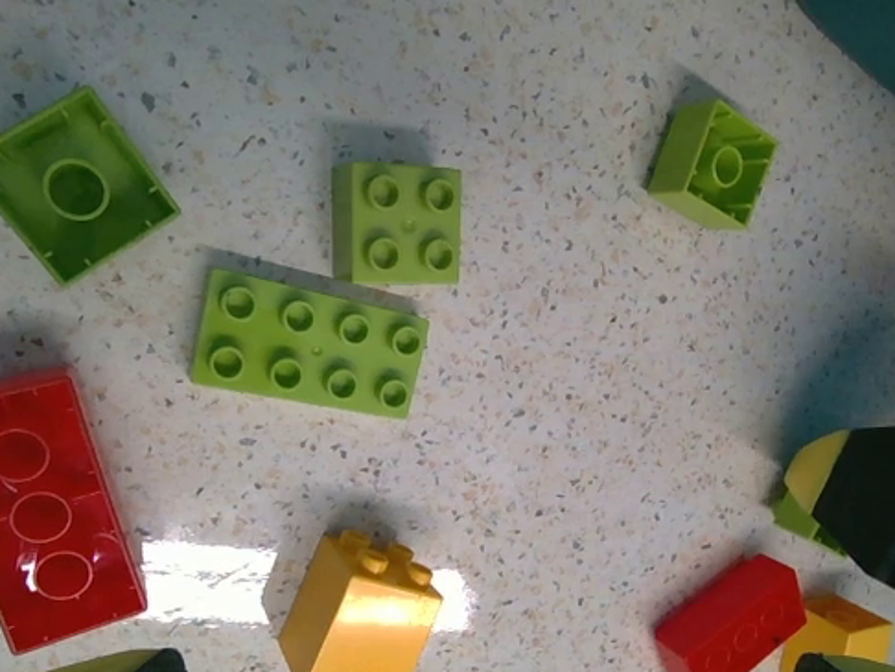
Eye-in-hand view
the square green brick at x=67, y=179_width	3.1 cm.
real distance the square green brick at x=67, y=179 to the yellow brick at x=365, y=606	13.0 cm.
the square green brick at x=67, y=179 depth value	15.8 cm.
